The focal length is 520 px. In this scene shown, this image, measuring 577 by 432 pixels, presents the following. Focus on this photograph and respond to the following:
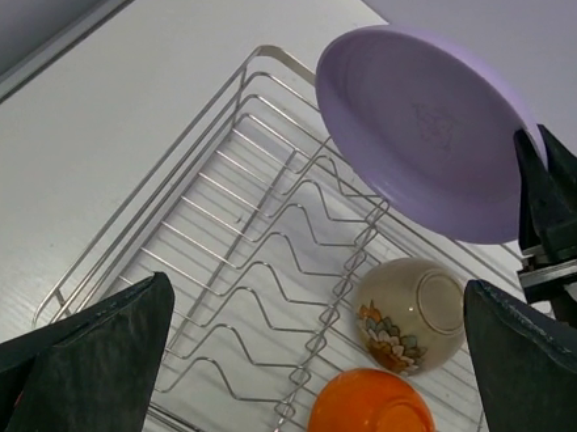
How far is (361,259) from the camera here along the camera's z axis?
21.15 inches

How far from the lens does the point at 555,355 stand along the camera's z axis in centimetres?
8.5

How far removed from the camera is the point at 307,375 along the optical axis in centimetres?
46.8

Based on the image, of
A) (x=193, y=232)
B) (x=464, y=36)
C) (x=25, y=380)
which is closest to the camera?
(x=25, y=380)

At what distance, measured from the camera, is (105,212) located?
1.503 ft

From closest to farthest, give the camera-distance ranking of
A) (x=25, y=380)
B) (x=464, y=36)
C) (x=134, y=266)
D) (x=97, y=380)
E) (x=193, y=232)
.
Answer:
(x=25, y=380)
(x=97, y=380)
(x=134, y=266)
(x=193, y=232)
(x=464, y=36)

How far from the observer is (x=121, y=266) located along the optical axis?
444 millimetres

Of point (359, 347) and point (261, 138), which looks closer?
point (359, 347)

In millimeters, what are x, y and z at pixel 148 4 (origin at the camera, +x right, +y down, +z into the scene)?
(-147, -224, 562)

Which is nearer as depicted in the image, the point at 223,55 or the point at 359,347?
the point at 359,347

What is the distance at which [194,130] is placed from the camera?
1.715 ft

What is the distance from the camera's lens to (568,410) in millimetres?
79

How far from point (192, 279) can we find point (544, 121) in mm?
541

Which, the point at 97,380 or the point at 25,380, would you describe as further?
the point at 97,380

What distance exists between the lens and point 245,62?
482 millimetres

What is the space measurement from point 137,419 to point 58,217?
0.353 m

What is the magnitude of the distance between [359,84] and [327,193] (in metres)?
0.178

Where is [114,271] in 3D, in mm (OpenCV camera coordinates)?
(-144, 47, 441)

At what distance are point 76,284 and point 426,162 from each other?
0.301m

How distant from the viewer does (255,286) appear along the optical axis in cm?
48.3

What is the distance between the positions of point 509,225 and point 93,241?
12.48 inches

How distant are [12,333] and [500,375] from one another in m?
0.385

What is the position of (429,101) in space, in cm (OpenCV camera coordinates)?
(10.3, -8.3, 36.7)
